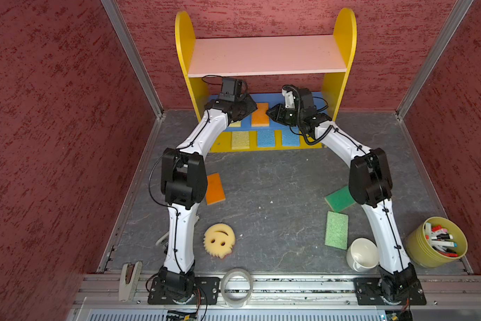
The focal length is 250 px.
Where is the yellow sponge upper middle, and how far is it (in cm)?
(239, 140), 110.2 cm
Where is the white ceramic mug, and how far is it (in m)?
(363, 253), 0.819 m
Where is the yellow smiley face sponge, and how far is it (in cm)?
(221, 235), 82.7 cm
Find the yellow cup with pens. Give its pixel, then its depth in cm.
(438, 241), 76.7 cm
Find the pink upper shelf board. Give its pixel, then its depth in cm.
(280, 55), 83.2 cm
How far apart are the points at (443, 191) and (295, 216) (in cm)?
59.5
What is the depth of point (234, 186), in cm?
97.8
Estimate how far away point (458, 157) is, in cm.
90.8
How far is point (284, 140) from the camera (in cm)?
109.5
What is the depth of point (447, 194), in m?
0.960
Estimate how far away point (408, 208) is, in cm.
93.2
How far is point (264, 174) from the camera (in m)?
1.018
